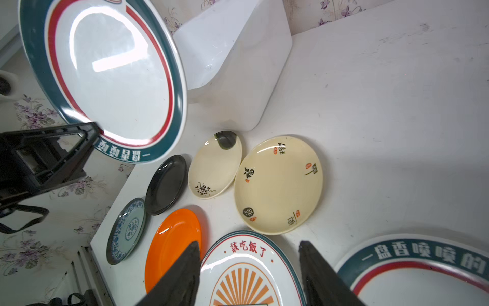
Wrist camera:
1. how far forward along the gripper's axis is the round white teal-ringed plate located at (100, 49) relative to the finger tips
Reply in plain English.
The round white teal-ringed plate located at (100, 49) is 5.5in ahead.
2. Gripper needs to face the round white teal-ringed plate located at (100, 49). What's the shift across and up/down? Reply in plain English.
5.8in left and 3.8in up, then it's aligned.
